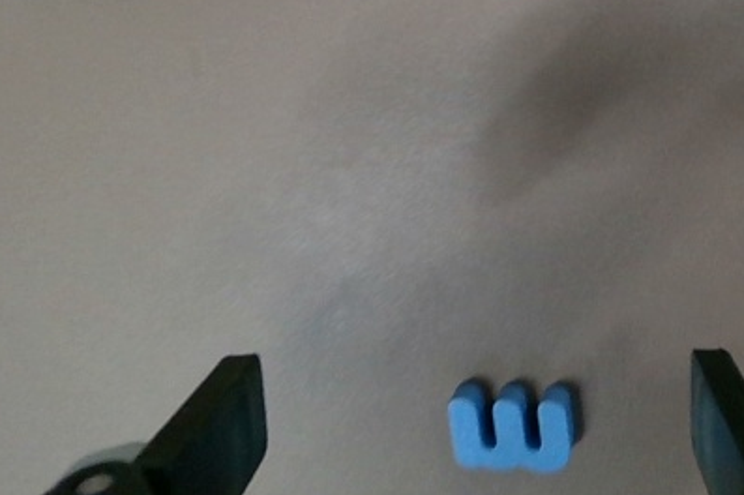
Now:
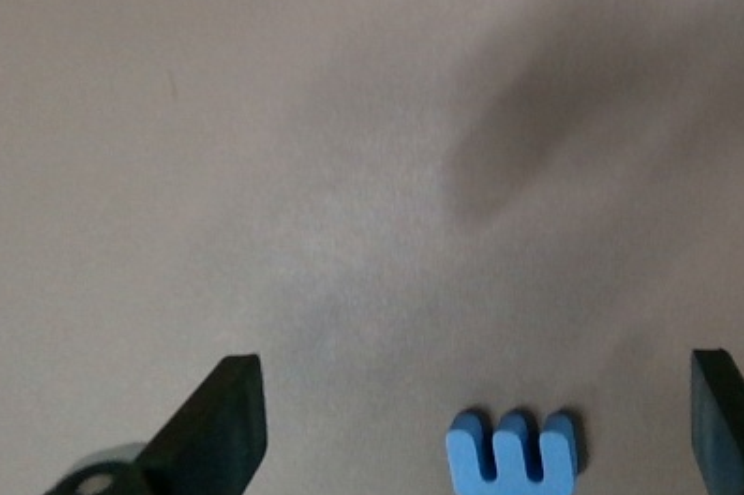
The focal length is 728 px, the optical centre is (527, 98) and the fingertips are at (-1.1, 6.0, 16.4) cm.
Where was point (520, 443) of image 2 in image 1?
[519, 413]
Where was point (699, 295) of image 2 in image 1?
[697, 275]
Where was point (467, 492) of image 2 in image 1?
[467, 459]
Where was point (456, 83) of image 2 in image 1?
[467, 66]
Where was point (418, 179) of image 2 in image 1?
[428, 158]
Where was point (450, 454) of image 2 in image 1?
[452, 422]
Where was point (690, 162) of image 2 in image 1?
[692, 149]
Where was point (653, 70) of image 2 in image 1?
[657, 59]
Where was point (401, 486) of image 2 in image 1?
[404, 453]
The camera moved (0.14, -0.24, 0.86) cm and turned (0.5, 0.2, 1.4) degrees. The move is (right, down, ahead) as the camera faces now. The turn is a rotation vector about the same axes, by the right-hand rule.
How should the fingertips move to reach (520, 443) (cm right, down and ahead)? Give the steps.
In image 1: (519, 413)
Lens distortion: small
Without the rotation = (519, 413) rotated by (-0.5, -0.2, -1.4) degrees = (524, 421)
Parallax in y = 421 - 443 = -22 px
Pixels from centre = 421 - 98 = 323 px
Depth = (focal length * move down - pixels from centre * move ahead) / parallax = (728 * (-0.24) - 323 * 0.86) / (-22) = (-174.72 - 277.78) / (-22) = -452.5 / (-22) = 20.6 cm
Right of the camera = (x - centre x) * depth / focal length = (520 - 527) * 20.6 / 728 = -0.2 cm
Down from the camera = (y - centre y) * depth / focal length = (443 - 98) * 20.6 / 728 = 9.8 cm
From the fingertips = (right, down, depth) - fingertips = (-0.2, 9.8, 20.6) - (-1.1, 6.0, 16.4) = (0.9, 3.8, 4.2) cm
Would the fingertips close on that exact spot? no
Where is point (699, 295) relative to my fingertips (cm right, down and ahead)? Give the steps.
In image 1: (697, 275)
Lens distortion: small, but the point shifts too little to triangulate reliably
Depth: about 19.0 cm
Right of the camera = (x - centre x) * depth / focal length = (699 - 527) * 19.0 / 728 = 4.5 cm
Down from the camera = (y - centre y) * depth / focal length = (295 - 98) * 19.0 / 728 = 5.1 cm
From the fingertips = (right, down, depth) - fingertips = (4.5, 5.1, 19.0) - (-1.1, 6.0, 16.4) = (5.6, -0.9, 2.6) cm
Would the fingertips close on that exact spot? no
